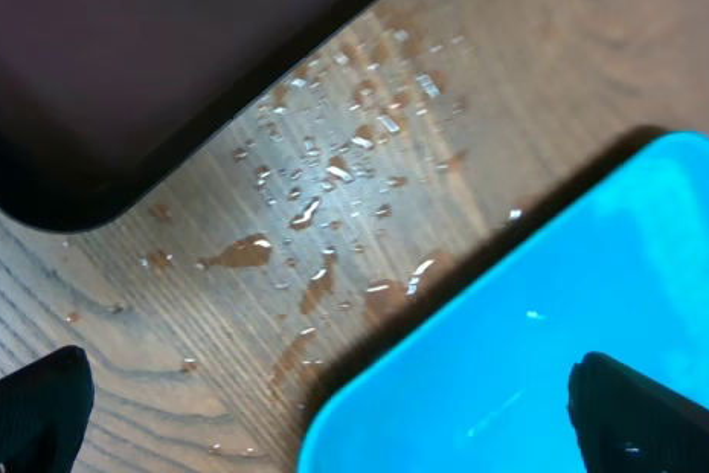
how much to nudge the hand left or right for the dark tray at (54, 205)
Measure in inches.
left by 4.0 inches
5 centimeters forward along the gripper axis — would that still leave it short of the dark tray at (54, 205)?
yes
